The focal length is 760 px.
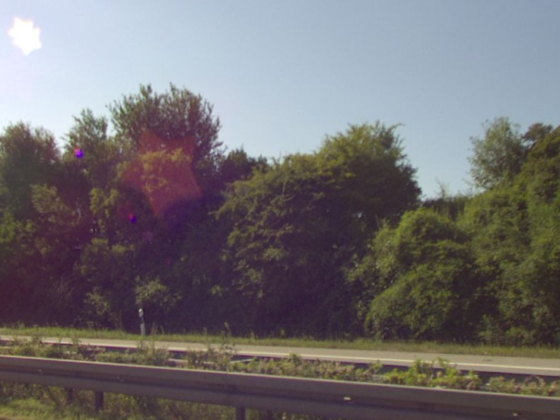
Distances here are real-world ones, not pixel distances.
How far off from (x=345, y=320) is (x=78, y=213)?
17.7 m

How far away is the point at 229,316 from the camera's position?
28.1 meters

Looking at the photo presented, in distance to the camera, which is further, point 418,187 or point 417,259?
point 418,187

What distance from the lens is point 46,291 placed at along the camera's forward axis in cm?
3323

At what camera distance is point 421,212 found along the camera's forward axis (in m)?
24.4

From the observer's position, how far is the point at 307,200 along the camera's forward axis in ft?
94.4

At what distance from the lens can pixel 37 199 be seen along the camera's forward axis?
3383 centimetres

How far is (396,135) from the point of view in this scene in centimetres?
2982

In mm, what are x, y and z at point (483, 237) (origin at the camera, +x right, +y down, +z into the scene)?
(5811, 792, 22921)

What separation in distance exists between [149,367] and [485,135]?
71.6ft

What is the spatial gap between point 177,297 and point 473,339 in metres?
11.3

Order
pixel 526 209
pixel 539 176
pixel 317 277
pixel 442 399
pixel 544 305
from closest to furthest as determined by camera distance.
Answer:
pixel 442 399
pixel 544 305
pixel 526 209
pixel 539 176
pixel 317 277

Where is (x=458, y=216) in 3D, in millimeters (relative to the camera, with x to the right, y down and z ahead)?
(5957, 260, 26796)

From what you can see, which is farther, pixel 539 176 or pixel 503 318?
pixel 539 176

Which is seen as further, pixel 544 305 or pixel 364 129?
pixel 364 129

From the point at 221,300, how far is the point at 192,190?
5469mm

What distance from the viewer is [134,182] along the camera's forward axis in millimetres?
32460

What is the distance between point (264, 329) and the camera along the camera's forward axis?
87.5ft

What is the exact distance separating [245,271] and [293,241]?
2.04 meters

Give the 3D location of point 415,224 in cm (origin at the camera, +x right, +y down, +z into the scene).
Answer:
(404, 47, 2399)

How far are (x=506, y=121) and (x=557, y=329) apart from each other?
8.26 meters

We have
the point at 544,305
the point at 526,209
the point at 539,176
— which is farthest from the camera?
the point at 539,176

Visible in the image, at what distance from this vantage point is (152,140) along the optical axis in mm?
35189
